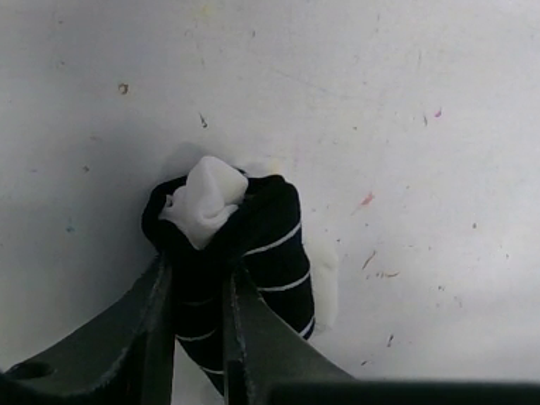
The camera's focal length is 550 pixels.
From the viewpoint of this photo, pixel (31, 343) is 0.151 metres away.
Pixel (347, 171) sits 0.195 metres from the camera.
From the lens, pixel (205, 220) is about 0.139 metres away.
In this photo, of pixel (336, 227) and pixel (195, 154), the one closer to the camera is pixel (195, 154).
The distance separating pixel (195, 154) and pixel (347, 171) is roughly 0.061 metres.
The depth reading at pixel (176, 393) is 0.189 metres.
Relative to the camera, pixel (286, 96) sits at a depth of 0.168 metres.
